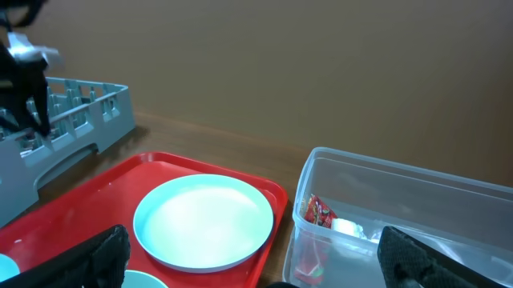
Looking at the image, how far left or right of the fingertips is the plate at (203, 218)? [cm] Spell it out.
Seven centimetres to the left.
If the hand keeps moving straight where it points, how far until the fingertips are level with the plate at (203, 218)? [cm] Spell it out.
Twenty-two centimetres.
